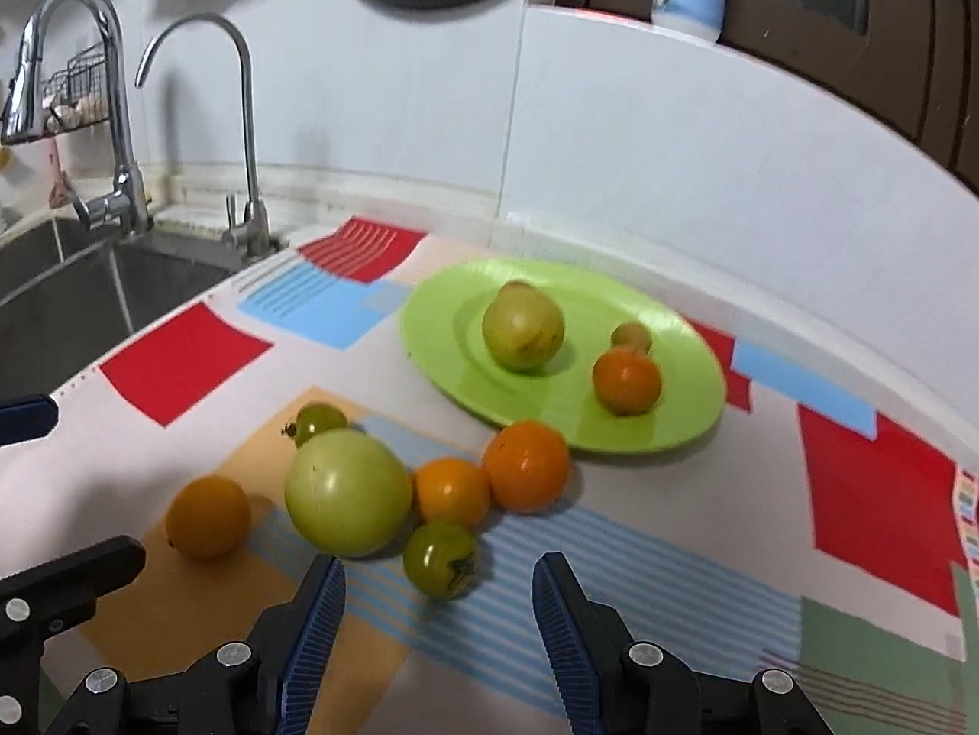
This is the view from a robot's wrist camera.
- Measured from the camera, is the green plate near (441,316) farther or closer than the yellow fruit near (208,516)?
- Farther.
- Imagine someone sliding the yellow fruit near (208,516) over to the tangerine near (527,461). Right or left, in the image?
- Right.
- to bring the green plate near (441,316) to the tangerine near (527,461), closer to camera or farther from camera?
- Closer.
- Is the tangerine near (527,461) wider than 70 mm across? Return a boolean.
- False
